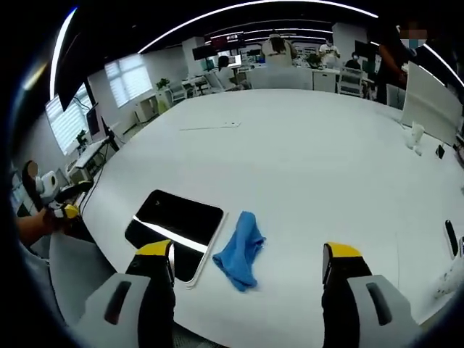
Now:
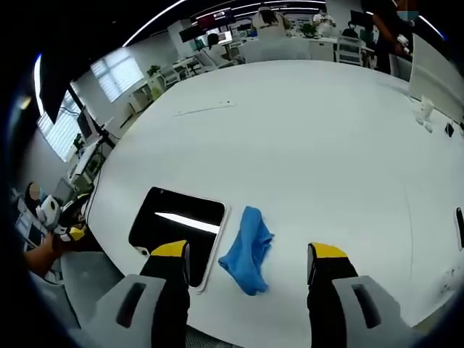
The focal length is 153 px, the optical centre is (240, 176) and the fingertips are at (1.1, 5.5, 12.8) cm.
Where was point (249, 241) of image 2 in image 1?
[243, 241]
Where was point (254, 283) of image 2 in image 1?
[246, 278]
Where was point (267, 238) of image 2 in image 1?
[259, 239]
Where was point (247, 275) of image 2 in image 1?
[239, 271]
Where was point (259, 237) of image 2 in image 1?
[251, 238]
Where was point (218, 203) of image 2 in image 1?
[217, 208]
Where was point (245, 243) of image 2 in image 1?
[239, 243]
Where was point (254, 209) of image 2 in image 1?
[249, 214]
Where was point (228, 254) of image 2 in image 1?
[223, 251]
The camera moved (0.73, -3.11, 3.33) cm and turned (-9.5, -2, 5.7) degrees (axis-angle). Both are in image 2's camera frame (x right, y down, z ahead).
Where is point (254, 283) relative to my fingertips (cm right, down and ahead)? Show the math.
Match in image 1: (246, 278)
Lens distortion: too large to triangulate
Depth ≈ 15.9 cm
Right of the camera ≈ 1.8 cm
Down from the camera ≈ 13.6 cm
From the fingertips = (right, down, depth) - fingertips = (1.8, 13.6, 15.9) - (1.1, 5.5, 12.8) = (0.7, 8.1, 3.1) cm
Would closing now pinch that exact spot? no
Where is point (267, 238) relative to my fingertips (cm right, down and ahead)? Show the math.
Match in image 1: (259, 239)
Lens distortion: small
Corrected for the turn = (259, 239) rotated by (9.5, 2, -5.7) degrees = (268, 209)
Disparity in y = 209 - 238 = -29 px
Pixels from centre = 209 - 176 = 33 px
Depth = (focal length * move down - pixels from centre * move ahead) / disparity = (153 * (-3.11) - 33 * 3.33) / (-29) = (-475.83 - 109.89) / (-29) = -585.72 / (-29) = 20.2 cm
Right of the camera ≈ 3.9 cm
Down from the camera ≈ 8.8 cm
From the fingertips = (right, down, depth) - fingertips = (3.9, 8.8, 20.2) - (1.1, 5.5, 12.8) = (2.8, 3.3, 7.4) cm
Would closing now pinch that exact spot? no
